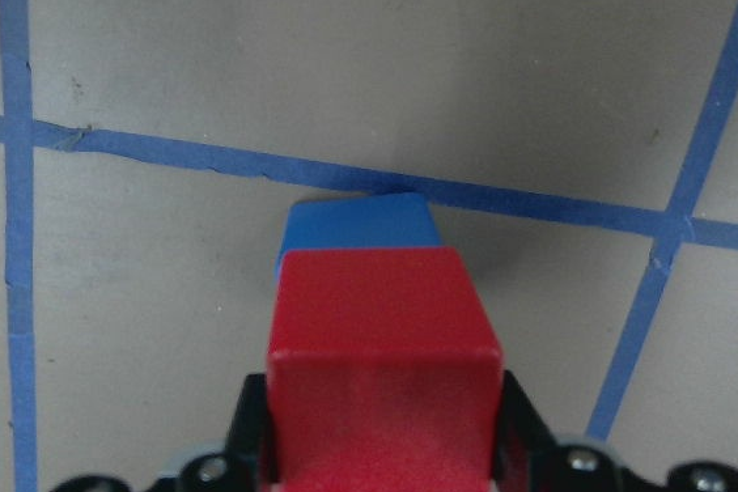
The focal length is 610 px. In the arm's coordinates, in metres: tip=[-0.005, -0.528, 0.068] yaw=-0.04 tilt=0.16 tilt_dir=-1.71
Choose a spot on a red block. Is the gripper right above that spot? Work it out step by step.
Red block: at (386, 352)
Where the gripper would land: (377, 404)
Gap right in the image ≈ 0.001 m
Gap up in the image ≈ 0.031 m
Image right, in the arm's axes = (cos(yaw), sin(yaw)) = (cos(-0.04), sin(-0.04)) = (0.999, -0.040)
Image up, in the arm's axes = (-sin(yaw), cos(yaw)) = (0.040, 0.999)
Move = gap right × image right + gap up × image up = 0.001 × (0.999, -0.040) + 0.031 × (0.040, 0.999) = (0.002, 0.031) m
New position = tip + move = (-0.005, -0.528) + (0.002, 0.031) = (-0.003, -0.497) m
Length of the move = √(0.002² + 0.031²) = 0.031 m
Lined up (within 0.02 m)? 0.031 ≥ 0.02, so no
